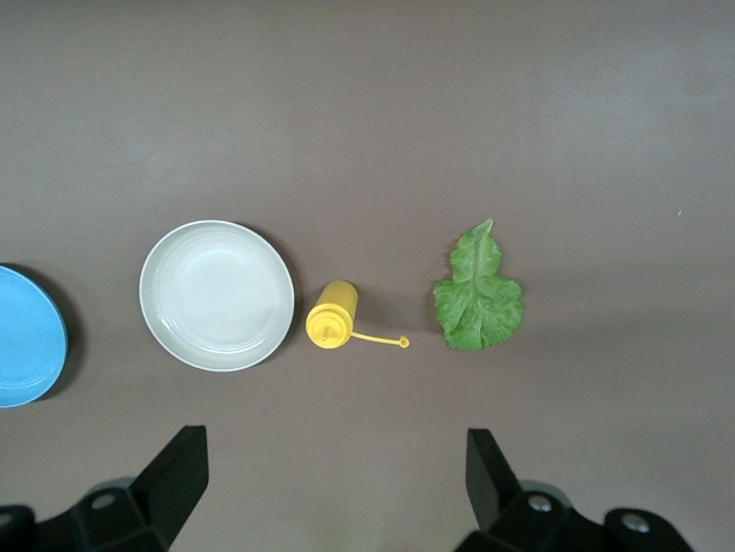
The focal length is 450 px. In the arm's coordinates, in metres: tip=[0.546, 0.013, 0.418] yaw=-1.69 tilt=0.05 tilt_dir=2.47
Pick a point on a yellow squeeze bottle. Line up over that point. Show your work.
Yellow squeeze bottle: pixel (330, 321)
Spot straight below the gripper: (367, 272)
Error right in the picture ≈ -0.033 m
Error up in the picture ≈ -0.025 m
Picture right, in the arm's axes = (cos(yaw), sin(yaw)) = (cos(-1.69), sin(-1.69)) = (-0.119, -0.993)
Picture up, in the arm's axes = (-sin(yaw), cos(yaw)) = (0.993, -0.119)
Move = error right × picture right + error up × picture up = -0.033 × (-0.119, -0.993) + (-0.025) × (0.993, -0.119) = (-0.021, 0.036) m
Goal = tip + move = (0.546, 0.013) + (-0.021, 0.036) = (0.525, 0.049) m
Distance to move = √((-0.021)² + 0.036²) = 0.042 m
Lined up to begin with (within 0.02 m)? 0.042 ≥ 0.02, so no
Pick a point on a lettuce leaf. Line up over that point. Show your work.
Lettuce leaf: pixel (478, 304)
Spot straight below the gripper: (367, 272)
Error right in the picture ≈ 0.143 m
Error up in the picture ≈ -0.039 m
Picture right, in the arm's axes = (cos(yaw), sin(yaw)) = (cos(-1.69), sin(-1.69)) = (-0.119, -0.993)
Picture up, in the arm's axes = (-sin(yaw), cos(yaw)) = (0.993, -0.119)
Move = error right × picture right + error up × picture up = 0.143 × (-0.119, -0.993) + (-0.039) × (0.993, -0.119) = (-0.056, -0.137) m
Goal = tip + move = (0.546, 0.013) + (-0.056, -0.137) = (0.490, -0.124) m
Distance to move = √((-0.056)² + (-0.137)²) = 0.148 m
Lined up to begin with (within 0.02 m)? 0.148 ≥ 0.02, so no
